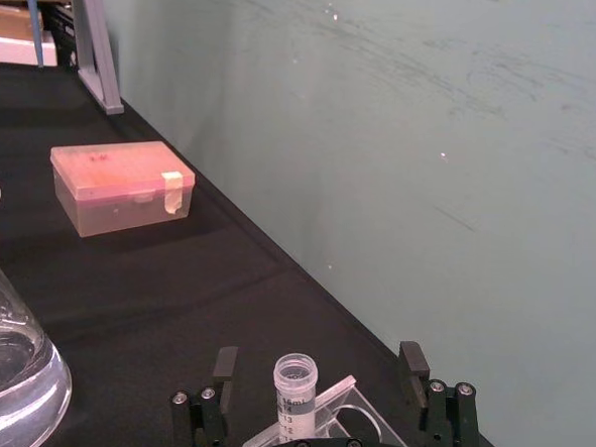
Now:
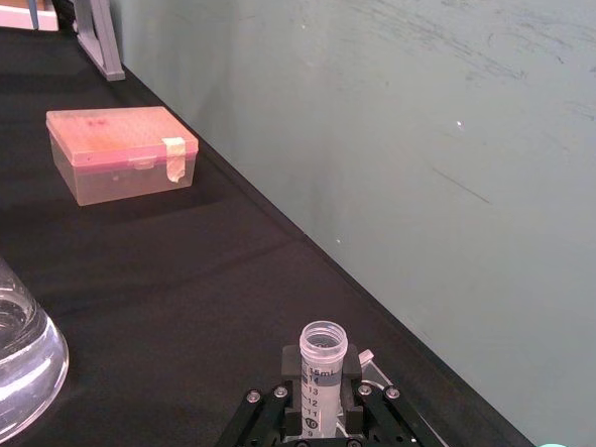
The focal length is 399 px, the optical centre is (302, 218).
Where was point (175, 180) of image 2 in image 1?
[173, 211]
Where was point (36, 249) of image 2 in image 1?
[39, 280]
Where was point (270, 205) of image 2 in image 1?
[263, 235]
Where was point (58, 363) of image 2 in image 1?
[62, 390]
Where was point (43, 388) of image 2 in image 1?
[48, 415]
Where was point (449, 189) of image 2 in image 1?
[435, 216]
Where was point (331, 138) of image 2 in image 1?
[322, 167]
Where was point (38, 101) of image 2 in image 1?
[41, 135]
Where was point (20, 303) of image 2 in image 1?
[29, 334]
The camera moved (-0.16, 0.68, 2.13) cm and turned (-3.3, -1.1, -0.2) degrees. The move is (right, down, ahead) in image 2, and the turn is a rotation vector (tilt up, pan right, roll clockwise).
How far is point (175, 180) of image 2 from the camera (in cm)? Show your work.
In image 1: (173, 211)
Lens distortion: small
Corrected for the turn = (173, 211) rotated by (3.3, 1.1, 0.2) degrees = (181, 188)
Shift in y = 188 - 180 = 8 px, too small to triangulate
Depth ~ 40.1 cm
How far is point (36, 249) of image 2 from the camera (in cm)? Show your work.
In image 1: (39, 280)
Lens distortion: small
Corrected for the turn = (39, 280) rotated by (3.3, 1.1, 0.2) degrees = (51, 255)
Shift in x = 51 - 36 = 15 px
Pixels from centre = 51 - 302 = -251 px
Depth = (focal length * move right - pixels from centre * move ahead) / shift = (399 * (-0.16) - (-251) * 2.13) / 15 = (-63.84 - (-534.63)) / 15 = 470.79 / 15 = 31.4 cm
